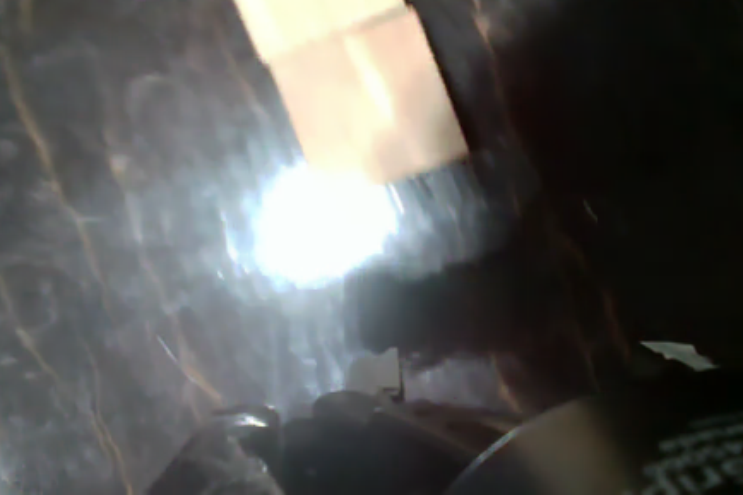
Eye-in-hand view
Input: Give me the range from the camera to the block at (358, 81).
Output: Roughly 24.2 cm
Input: gripper aperture needed for the block at (358, 81)?
Output: Roughly 4.8 cm
